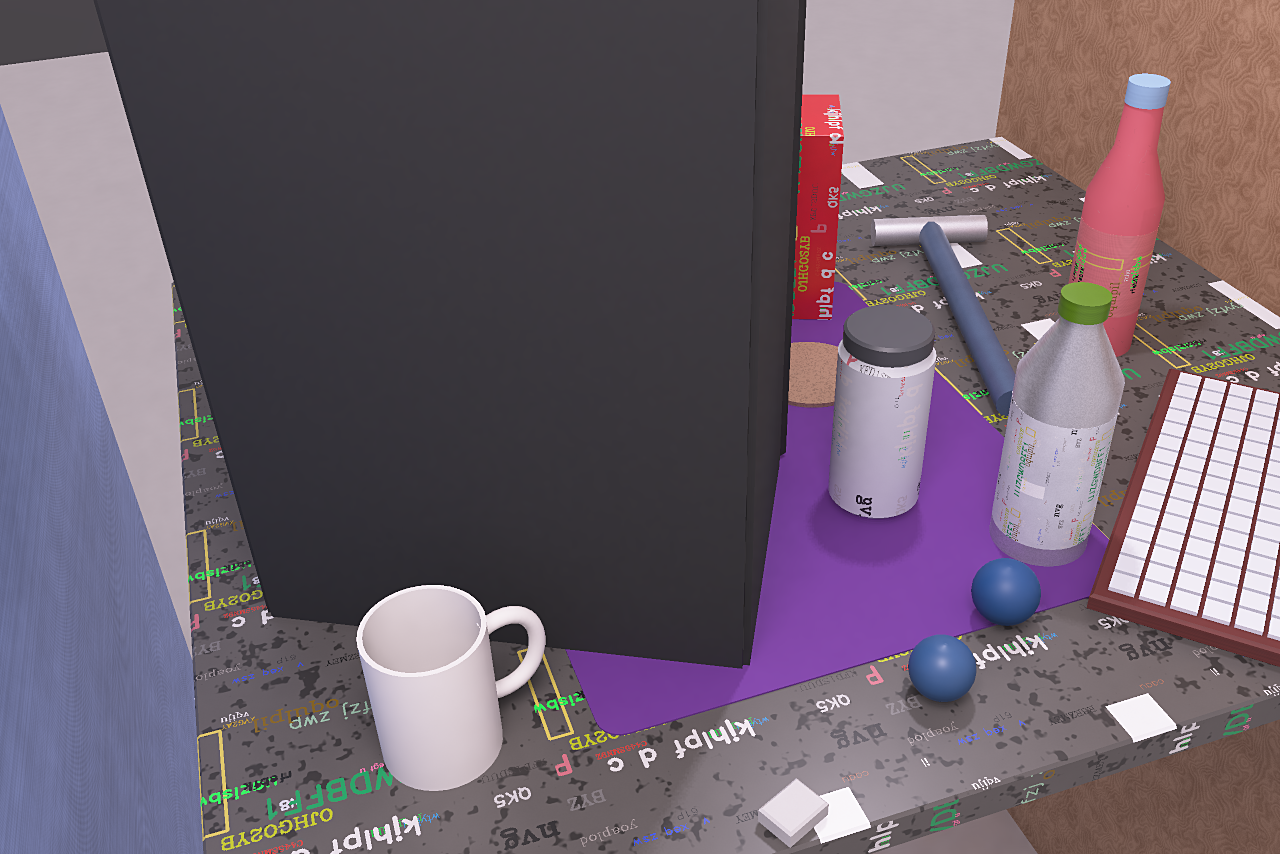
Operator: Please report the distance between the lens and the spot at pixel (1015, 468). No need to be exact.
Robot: 81 centimetres
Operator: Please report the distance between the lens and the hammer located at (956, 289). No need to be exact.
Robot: 110 centimetres
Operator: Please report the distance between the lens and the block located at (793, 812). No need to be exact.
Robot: 67 centimetres
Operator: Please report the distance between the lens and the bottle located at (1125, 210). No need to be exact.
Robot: 97 centimetres
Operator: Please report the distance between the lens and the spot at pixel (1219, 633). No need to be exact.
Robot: 76 centimetres
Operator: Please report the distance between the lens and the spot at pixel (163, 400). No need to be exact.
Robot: 274 centimetres
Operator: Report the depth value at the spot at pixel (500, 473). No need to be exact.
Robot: 71 centimetres
